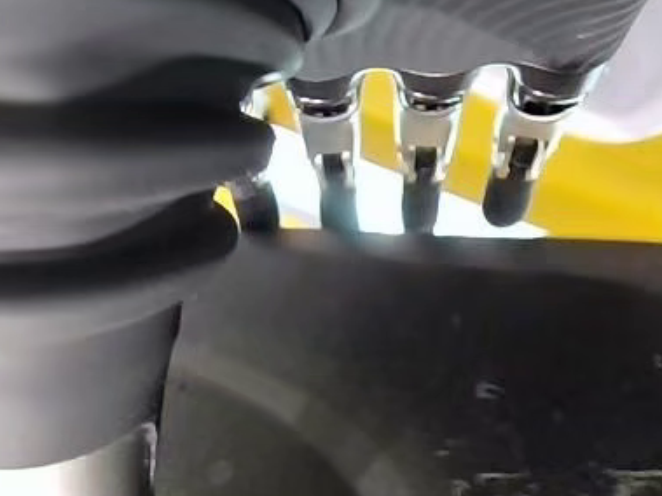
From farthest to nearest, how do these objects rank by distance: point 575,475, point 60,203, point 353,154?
point 353,154, point 575,475, point 60,203

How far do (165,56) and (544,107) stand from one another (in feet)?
0.314

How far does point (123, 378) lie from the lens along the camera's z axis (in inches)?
2.61

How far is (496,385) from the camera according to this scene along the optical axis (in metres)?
0.099

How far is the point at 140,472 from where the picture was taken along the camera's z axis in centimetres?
7.7

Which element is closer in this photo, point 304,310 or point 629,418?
point 629,418

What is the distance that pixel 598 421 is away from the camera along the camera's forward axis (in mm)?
91

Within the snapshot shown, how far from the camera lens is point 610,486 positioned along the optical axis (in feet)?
0.275

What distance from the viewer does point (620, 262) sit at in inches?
4.43

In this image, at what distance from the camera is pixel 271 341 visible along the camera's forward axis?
0.390 ft

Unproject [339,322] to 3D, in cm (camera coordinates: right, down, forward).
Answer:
(0.2, 1.6, 11.7)

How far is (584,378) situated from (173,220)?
0.254ft

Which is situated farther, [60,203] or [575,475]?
[575,475]

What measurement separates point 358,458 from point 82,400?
4.9 cm

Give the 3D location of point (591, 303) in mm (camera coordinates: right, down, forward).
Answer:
(53, 11, 107)

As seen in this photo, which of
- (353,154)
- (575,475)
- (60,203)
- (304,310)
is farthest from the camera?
(353,154)

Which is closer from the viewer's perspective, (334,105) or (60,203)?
(60,203)

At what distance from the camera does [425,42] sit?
0.098 metres

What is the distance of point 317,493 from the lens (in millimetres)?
94

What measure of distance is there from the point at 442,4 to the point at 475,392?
0.212 feet

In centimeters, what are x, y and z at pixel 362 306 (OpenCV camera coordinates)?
(0.7, 1.3, 11.9)

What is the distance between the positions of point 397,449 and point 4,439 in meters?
0.059
